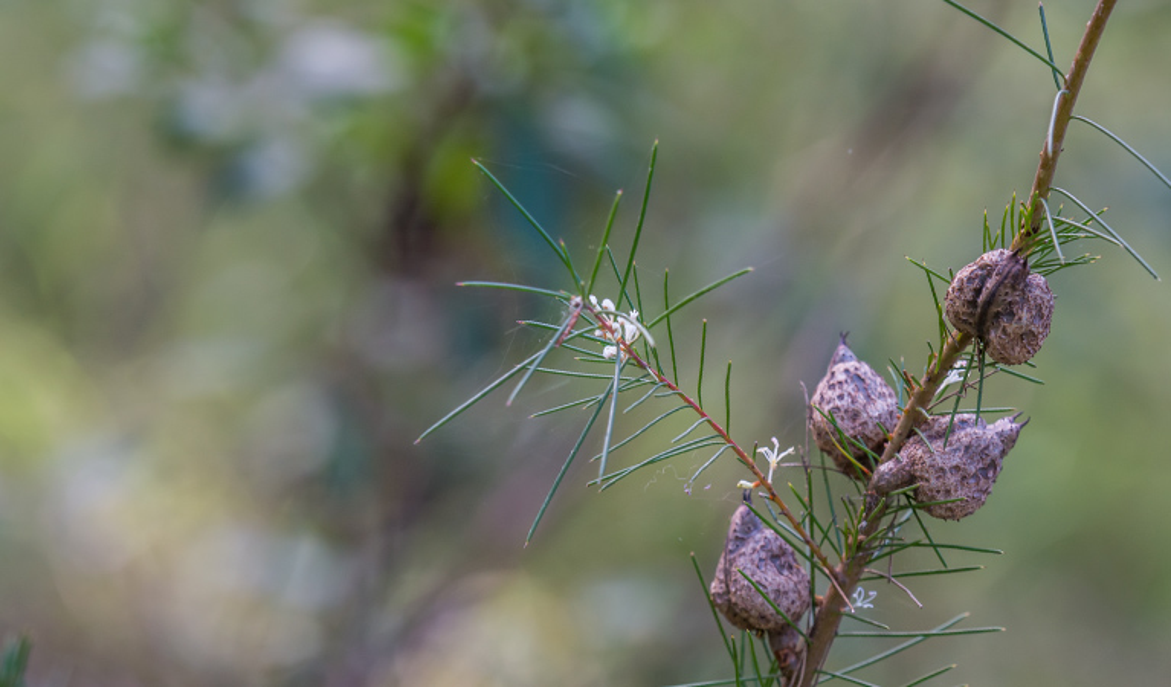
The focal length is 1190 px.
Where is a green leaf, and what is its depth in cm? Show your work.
Position in the image: (640, 223)
Edge pixels: (620, 309), (657, 141)
Span in the image = √((657 − 620)² + (309 − 141)²) = 172 px
Physical span ≈ 2.6 cm
Depth = focal length × physical span ÷ span in the image = 1190 × 2.6 ÷ 172 = 18.0 cm
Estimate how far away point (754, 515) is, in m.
0.221
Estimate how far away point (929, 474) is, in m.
0.206
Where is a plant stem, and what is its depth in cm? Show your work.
Position in the image: (727, 441)
Edge pixels: (587, 304), (840, 591)
Span in the image = √((840 − 587)² + (591 − 304)²) = 383 px
Physical span ≈ 6.9 cm
Depth = focal length × physical span ÷ span in the image = 1190 × 6.9 ÷ 383 = 21.4 cm
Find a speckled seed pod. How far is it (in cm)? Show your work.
Position in the image: (951, 463)
Edge pixels: (880, 492), (1023, 425)
Span in the image = √((1023 − 880)² + (492 − 425)²) = 158 px
Physical span ≈ 2.8 cm
Depth = focal length × physical span ÷ span in the image = 1190 × 2.8 ÷ 158 = 21.1 cm
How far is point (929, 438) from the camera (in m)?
0.209
